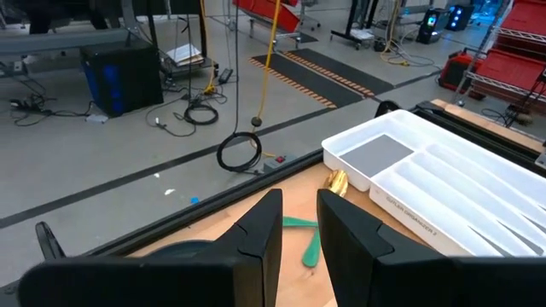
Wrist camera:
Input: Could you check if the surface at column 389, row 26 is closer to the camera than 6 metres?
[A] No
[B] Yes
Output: B
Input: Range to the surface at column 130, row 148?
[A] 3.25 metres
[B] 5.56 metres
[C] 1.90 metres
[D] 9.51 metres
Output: C
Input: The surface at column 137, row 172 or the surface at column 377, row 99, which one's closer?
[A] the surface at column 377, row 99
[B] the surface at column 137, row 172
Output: B
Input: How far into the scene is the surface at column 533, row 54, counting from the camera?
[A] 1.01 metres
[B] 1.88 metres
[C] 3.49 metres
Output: B
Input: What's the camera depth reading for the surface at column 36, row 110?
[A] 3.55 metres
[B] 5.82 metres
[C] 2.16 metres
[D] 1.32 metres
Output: C
